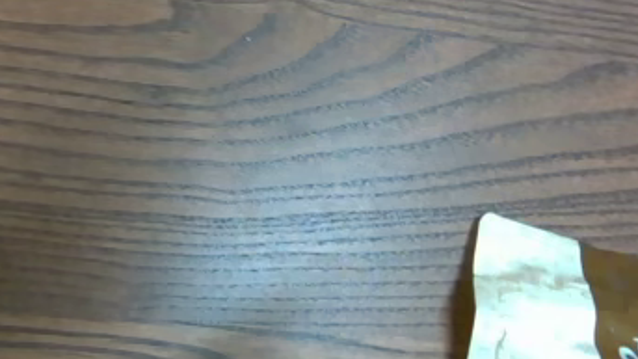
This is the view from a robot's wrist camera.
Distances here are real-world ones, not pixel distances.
<question>how far is it the point at (121, 132) to the point at (352, 203)</question>
<answer>91mm</answer>
<question>Depth estimate for the point at (237, 292), please.</question>
<answer>220mm</answer>
<question>closest to cam between the point at (372, 153) and the point at (28, 140)?</question>
<answer>the point at (28, 140)</answer>
<question>whats closer to the camera the point at (607, 6) or the point at (365, 242)</question>
<answer>the point at (365, 242)</answer>
<question>How far apart are the point at (237, 292) and the point at (372, 153) in real space, point to point?</question>
<answer>75mm</answer>
<question>depth from camera for the point at (352, 203)</question>
<answer>236mm</answer>
<question>So how far away from us is the point at (121, 132) in this picture?</question>
<answer>218mm</answer>
